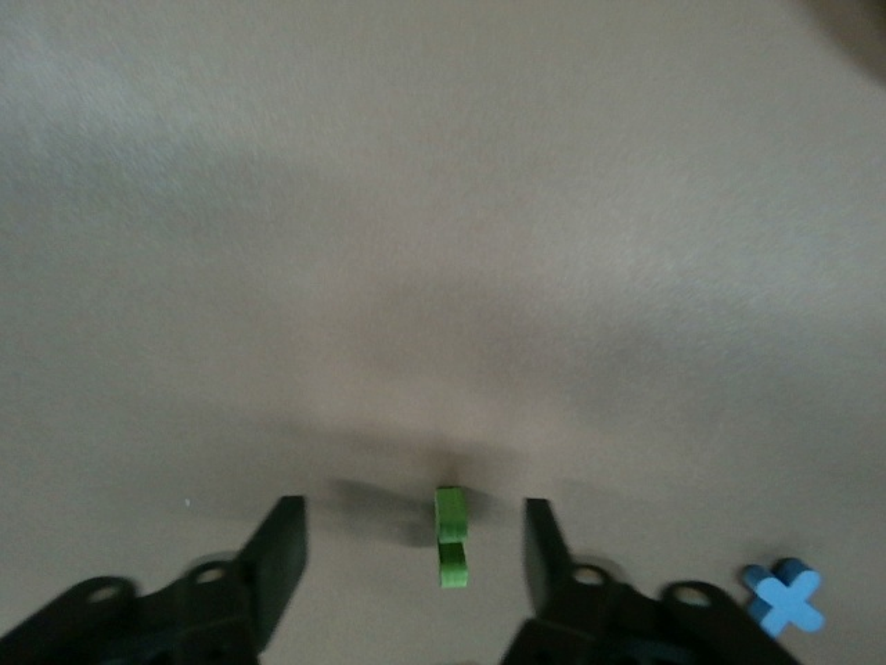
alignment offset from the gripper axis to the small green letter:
right by 0.011 metres, up by 0.005 metres
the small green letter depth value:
0.158 metres
